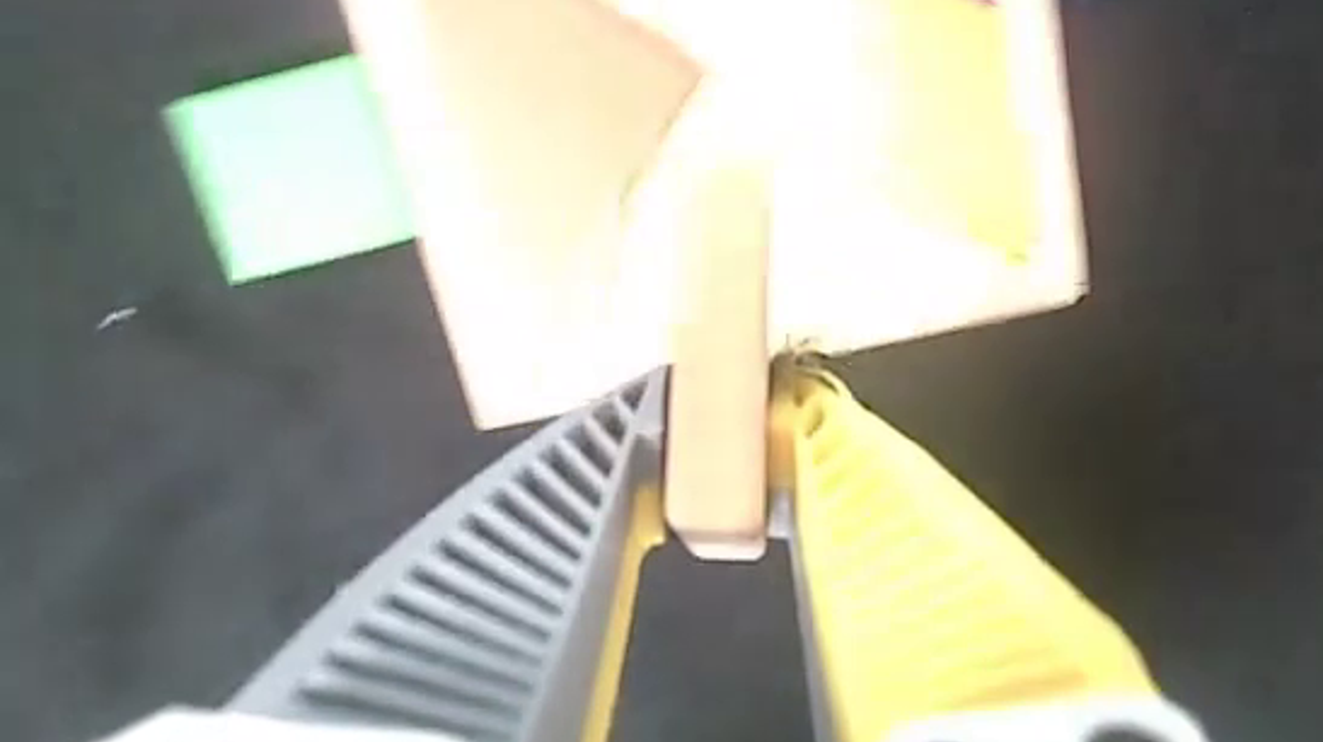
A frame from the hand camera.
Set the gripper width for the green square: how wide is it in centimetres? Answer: 3.9
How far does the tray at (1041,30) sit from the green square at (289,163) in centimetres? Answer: 14.1
